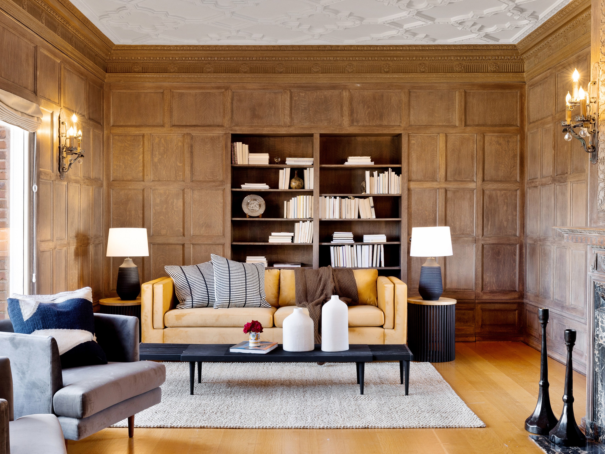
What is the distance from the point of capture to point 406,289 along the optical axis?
4812 millimetres

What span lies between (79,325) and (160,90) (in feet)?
11.2

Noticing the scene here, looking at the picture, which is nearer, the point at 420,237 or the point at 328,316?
the point at 328,316

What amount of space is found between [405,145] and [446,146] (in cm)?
45

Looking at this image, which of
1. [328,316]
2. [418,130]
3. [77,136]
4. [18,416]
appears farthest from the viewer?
[418,130]

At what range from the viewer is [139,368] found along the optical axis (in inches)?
120

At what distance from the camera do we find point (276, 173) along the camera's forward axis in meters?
6.19

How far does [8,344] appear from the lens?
2727 millimetres

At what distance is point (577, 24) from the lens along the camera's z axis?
15.3 feet

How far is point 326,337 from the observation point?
383cm

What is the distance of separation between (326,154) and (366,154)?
18.5 inches

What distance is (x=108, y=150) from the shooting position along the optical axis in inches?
227

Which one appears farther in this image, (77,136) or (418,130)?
(418,130)

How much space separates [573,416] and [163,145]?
4.62 metres

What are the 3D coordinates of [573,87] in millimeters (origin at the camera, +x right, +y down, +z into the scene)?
(2442, -1255, 4709)

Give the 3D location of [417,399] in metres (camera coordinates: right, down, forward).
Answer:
(0.84, 1.26, 3.79)

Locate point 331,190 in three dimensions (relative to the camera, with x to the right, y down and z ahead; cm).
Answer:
(34, -43, 616)

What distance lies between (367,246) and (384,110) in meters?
1.52

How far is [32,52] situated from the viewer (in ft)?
13.6

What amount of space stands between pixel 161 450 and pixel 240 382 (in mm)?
1314

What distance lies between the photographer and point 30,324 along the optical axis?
300 centimetres

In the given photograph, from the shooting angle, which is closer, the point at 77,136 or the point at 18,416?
the point at 18,416

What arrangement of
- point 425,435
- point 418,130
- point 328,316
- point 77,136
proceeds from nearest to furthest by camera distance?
point 425,435
point 328,316
point 77,136
point 418,130
